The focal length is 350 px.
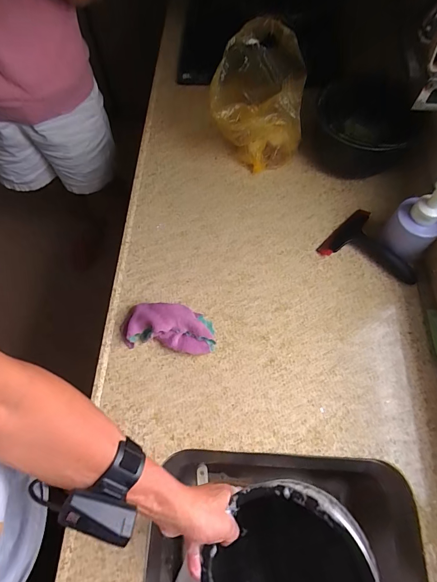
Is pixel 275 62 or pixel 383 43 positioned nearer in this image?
pixel 383 43

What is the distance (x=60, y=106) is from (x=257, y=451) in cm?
86.5

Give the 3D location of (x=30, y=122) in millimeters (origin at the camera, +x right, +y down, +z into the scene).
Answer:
(-440, -395, 817)

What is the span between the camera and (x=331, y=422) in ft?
1.784

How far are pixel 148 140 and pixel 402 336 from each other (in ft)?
2.195

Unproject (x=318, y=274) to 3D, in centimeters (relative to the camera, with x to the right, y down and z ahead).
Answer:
(18.8, -3.0, 65.2)

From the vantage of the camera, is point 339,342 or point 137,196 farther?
point 137,196

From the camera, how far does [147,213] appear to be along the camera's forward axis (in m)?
0.708

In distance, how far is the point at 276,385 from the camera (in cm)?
56.9

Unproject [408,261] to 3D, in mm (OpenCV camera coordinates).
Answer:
(359, -55, 657)

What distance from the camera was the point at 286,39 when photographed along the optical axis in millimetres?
654

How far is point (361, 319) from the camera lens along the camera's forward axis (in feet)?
2.016

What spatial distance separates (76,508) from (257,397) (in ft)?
1.002

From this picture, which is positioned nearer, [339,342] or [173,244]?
[339,342]

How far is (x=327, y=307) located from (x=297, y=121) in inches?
14.17

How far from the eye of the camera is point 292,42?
658 mm

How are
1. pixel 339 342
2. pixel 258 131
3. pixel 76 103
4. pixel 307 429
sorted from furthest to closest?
1. pixel 76 103
2. pixel 258 131
3. pixel 339 342
4. pixel 307 429

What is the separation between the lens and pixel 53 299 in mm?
1933

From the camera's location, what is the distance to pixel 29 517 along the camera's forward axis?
17.20 inches

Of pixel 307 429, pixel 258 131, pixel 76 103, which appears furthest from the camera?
pixel 76 103

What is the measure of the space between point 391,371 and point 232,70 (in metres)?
0.635

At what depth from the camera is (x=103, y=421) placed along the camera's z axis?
37.7 centimetres

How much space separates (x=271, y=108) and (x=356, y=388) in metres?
0.511
